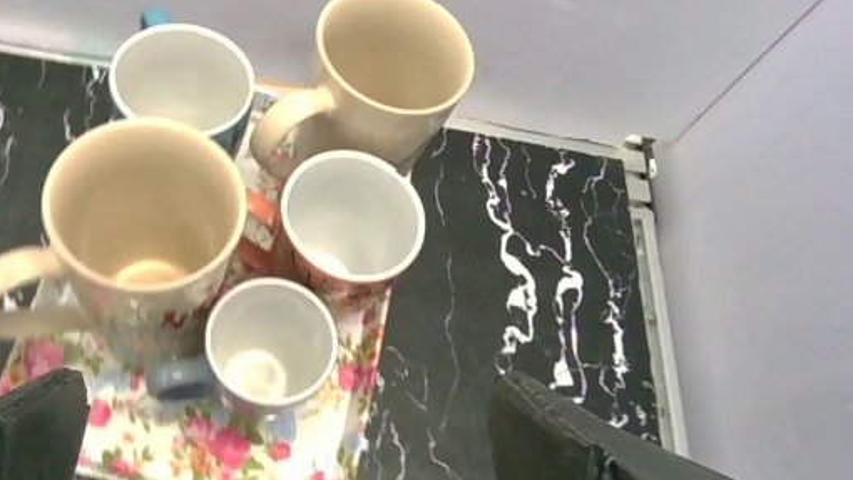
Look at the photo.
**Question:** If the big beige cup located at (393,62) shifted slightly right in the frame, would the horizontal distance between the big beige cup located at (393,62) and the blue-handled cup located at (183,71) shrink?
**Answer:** no

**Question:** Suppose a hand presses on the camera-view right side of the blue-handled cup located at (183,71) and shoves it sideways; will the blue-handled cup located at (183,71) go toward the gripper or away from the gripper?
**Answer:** away from the gripper

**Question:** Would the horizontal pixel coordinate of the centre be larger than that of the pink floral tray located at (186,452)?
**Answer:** yes

